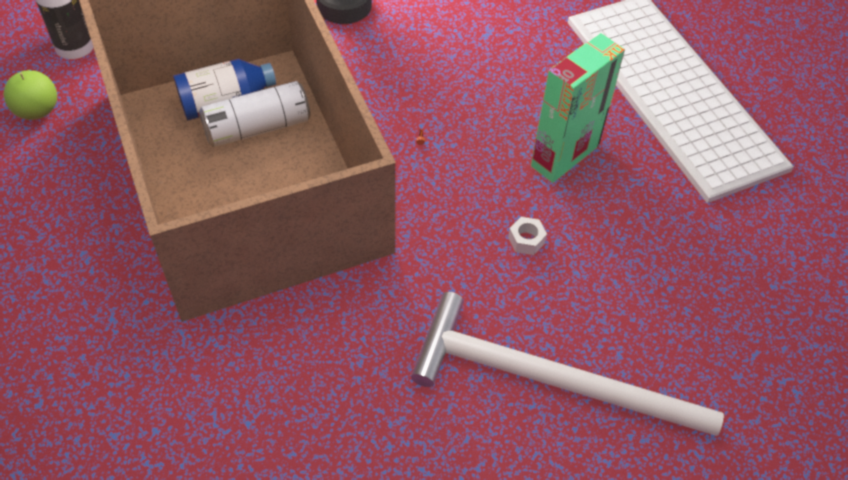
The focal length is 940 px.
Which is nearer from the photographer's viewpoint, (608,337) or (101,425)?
(101,425)

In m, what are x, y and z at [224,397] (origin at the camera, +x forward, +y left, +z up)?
(1.017, 0.215, -0.170)

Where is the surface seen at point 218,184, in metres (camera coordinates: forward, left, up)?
(1.180, 0.257, 0.069)

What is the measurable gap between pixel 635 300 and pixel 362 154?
361mm

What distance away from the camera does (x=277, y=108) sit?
3.920ft

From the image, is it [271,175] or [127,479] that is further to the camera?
[271,175]

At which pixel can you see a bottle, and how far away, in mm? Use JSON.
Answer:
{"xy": [220, 84], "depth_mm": 1205}

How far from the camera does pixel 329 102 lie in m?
1.181

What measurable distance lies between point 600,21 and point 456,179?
13.85 inches

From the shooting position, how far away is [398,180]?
1.195 meters

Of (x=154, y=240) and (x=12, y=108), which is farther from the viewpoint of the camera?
(x=12, y=108)

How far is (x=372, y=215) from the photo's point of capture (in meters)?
1.051

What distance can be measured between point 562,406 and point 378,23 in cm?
63.6

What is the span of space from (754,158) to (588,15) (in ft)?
1.061

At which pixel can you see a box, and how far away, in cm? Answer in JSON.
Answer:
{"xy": [576, 106], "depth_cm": 109.8}

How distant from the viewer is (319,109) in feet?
4.125

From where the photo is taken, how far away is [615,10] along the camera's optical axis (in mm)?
1365

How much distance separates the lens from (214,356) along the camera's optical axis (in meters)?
1.045

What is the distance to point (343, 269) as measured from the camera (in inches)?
43.87
